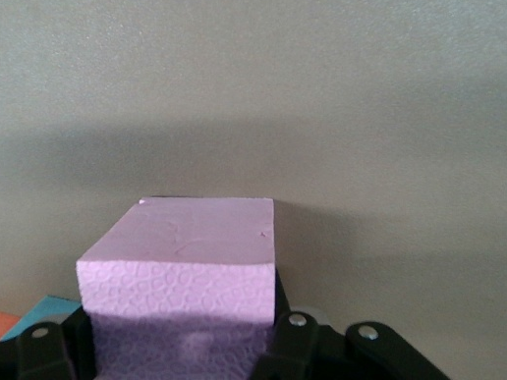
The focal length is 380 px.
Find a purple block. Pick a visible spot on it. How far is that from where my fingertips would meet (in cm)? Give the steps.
Where the fingertips would meet: pixel (194, 284), depth ≈ 16.4 cm
Purple block: pixel (176, 282), depth ≈ 11.1 cm
Ahead = object depth - fingertip depth = 11.1 - 16.4 = -5.3 cm
Right of the fingertips ≈ -0.2 cm
Down from the fingertips ≈ -2.0 cm
Distance = sqrt(ahead^2 + right^2 + down^2) = sqrt((-5.3)^2 + (-0.2)^2 + (-2.0)^2) = 5.7 cm
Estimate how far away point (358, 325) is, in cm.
10.9
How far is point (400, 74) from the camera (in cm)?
14.7
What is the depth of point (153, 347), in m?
0.117
